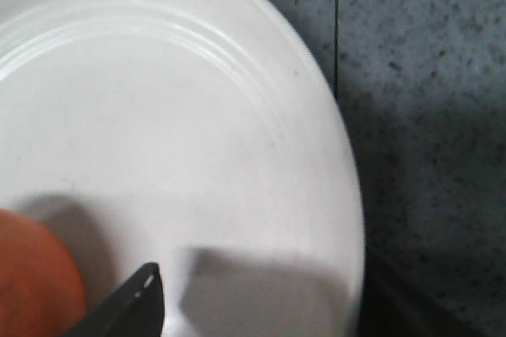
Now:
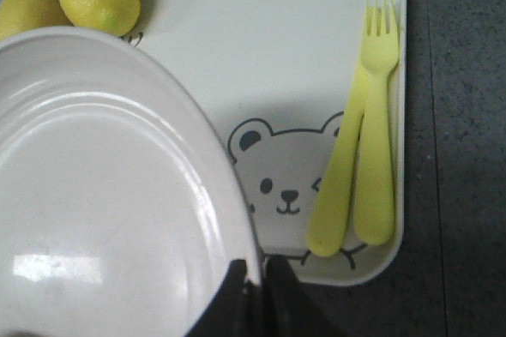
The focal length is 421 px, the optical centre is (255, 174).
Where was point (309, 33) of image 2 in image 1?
out of view
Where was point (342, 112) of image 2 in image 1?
out of view
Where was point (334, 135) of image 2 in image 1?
out of view
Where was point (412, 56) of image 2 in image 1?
out of view
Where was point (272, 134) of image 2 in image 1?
out of view
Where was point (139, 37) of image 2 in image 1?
out of view
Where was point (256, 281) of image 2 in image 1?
on the gripper
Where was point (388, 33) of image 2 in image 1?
out of view
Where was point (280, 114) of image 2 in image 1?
out of view
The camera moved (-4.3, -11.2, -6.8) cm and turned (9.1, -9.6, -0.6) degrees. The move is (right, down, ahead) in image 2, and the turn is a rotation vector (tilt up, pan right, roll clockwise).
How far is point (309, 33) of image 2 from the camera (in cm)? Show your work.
In image 1: out of view, so can't triangulate
Estimated depth ≈ 31.4 cm
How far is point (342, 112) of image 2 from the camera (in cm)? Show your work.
In image 1: out of view, so can't triangulate
Estimated depth ≈ 28.0 cm
